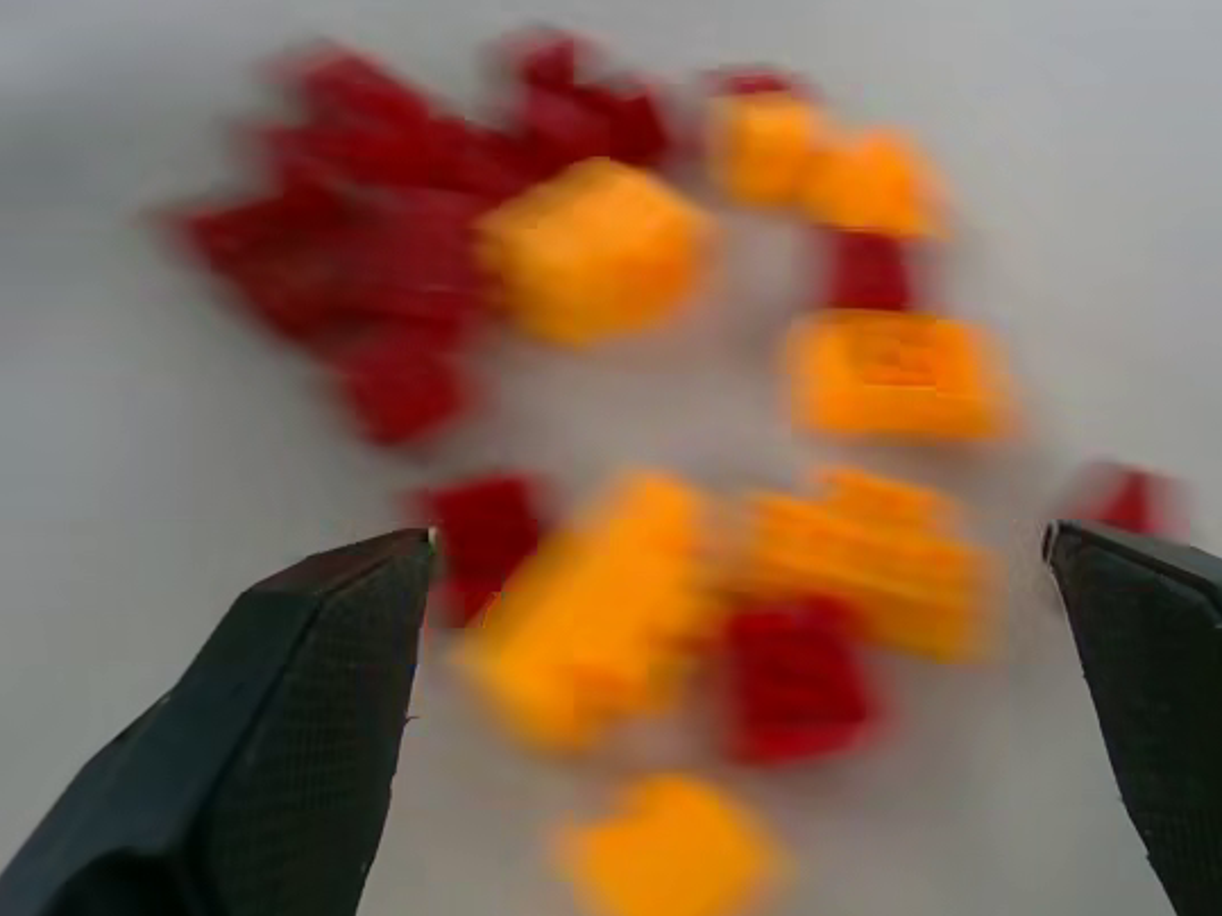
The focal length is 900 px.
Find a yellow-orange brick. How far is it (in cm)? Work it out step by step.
Position in the image: (595, 255)
Endpoints: (506, 301), (687, 202)
Span in pixels = √((687 - 506)² + (301 - 202)²) = 206 px
Real span ≈ 5.7 cm
Depth = focal length × real span / span in pixels = 900 × 5.7 / 206 = 24.9 cm
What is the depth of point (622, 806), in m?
0.167
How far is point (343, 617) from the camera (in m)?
0.075
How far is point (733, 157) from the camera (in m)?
0.274
